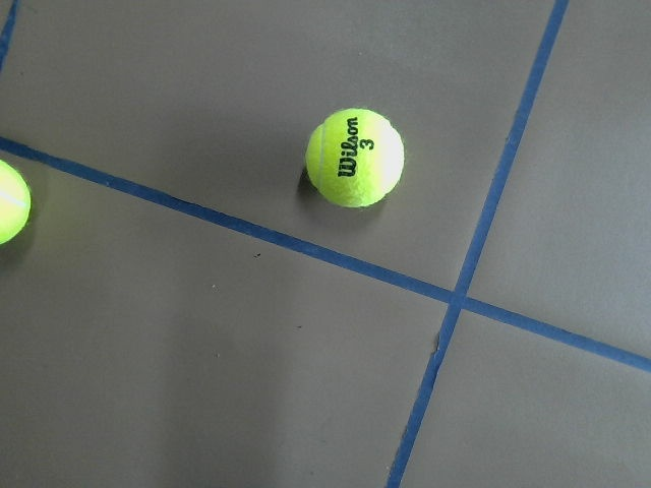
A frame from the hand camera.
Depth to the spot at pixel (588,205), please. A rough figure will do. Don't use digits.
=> Thirty-seven centimetres.
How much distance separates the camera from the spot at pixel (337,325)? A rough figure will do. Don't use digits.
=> Thirty-seven centimetres.
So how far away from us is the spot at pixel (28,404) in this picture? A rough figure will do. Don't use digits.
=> Thirty-seven centimetres.
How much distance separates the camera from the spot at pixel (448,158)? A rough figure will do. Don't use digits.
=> Thirty-seven centimetres.
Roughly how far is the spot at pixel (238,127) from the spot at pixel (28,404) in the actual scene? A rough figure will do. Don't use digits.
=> Twenty-seven centimetres.
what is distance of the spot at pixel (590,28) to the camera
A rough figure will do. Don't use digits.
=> Thirty-six centimetres.
